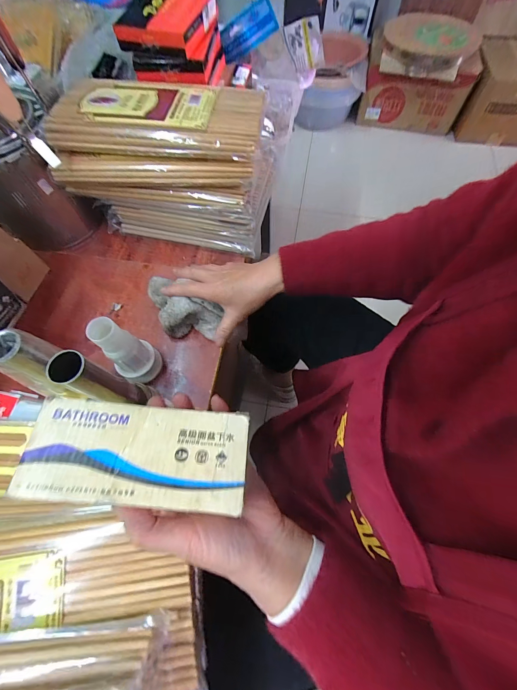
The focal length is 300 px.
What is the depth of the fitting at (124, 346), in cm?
37.7
